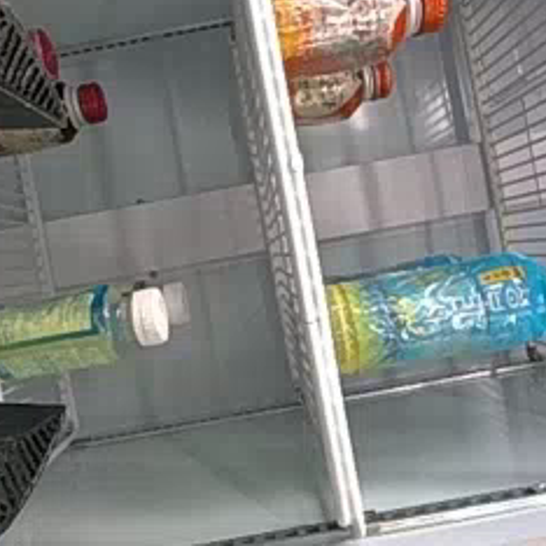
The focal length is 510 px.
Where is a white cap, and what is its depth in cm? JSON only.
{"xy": [150, 313], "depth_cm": 34.8}
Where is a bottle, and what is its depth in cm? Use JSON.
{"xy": [479, 306], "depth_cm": 33.1}
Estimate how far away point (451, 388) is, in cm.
57.5
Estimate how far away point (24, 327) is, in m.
0.338
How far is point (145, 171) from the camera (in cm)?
63.4
